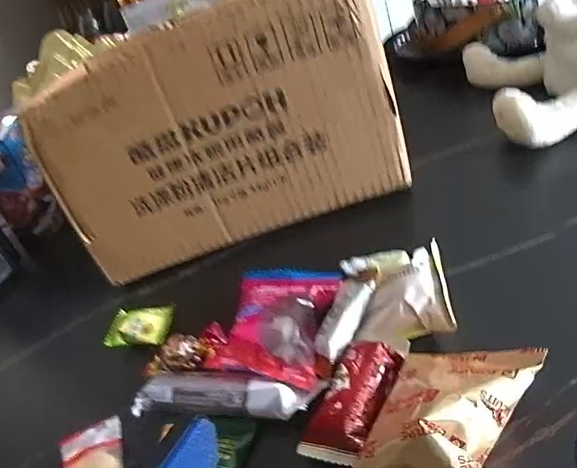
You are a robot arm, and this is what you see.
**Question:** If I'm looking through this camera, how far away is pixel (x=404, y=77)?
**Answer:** 48.2 centimeters

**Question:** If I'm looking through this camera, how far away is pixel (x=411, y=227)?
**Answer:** 28.2 centimeters

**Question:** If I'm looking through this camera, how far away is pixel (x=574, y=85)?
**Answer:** 30.9 centimeters

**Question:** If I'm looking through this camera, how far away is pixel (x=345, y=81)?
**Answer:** 26.5 centimeters

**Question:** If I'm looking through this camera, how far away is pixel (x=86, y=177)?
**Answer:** 28.7 centimeters

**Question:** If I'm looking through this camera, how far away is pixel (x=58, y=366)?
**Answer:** 30.3 centimeters

